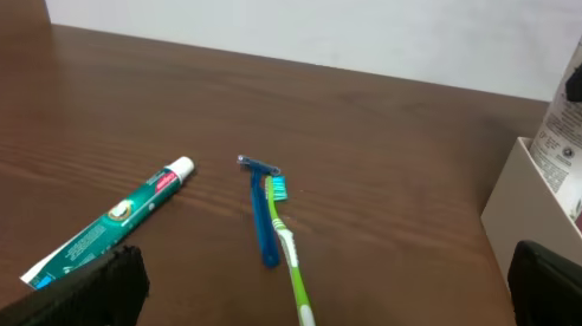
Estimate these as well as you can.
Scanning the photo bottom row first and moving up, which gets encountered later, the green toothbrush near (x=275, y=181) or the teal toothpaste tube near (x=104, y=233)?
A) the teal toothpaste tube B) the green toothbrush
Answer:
B)
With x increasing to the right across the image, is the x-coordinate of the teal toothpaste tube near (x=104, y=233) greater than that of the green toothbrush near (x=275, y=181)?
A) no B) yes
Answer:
A)
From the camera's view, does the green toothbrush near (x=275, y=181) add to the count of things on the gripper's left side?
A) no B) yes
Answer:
B)
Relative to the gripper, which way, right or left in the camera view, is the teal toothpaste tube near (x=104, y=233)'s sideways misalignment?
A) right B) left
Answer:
B)
